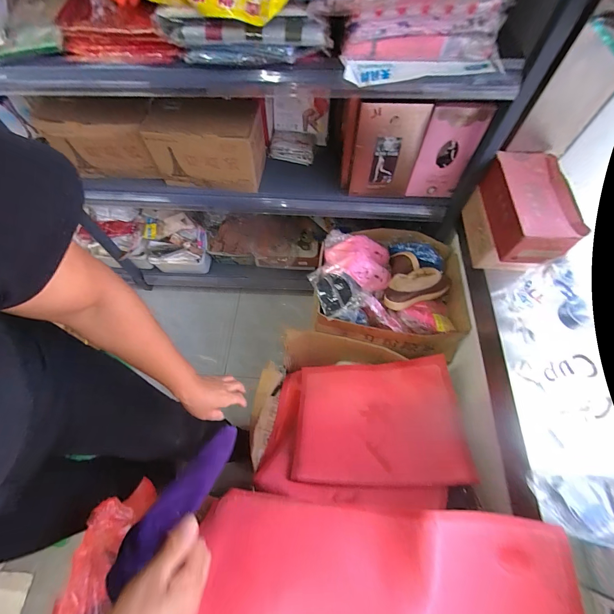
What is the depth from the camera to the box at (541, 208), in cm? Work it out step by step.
Edges: (534, 152), (534, 263)
True size across the view ≈ 25.2 cm
Apparent size = 263 - 152 = 111 px
Focal length ≈ 300 px
Distance = focal length · true size / apparent size = 300 · 25.2 / 111 = 68.1 cm
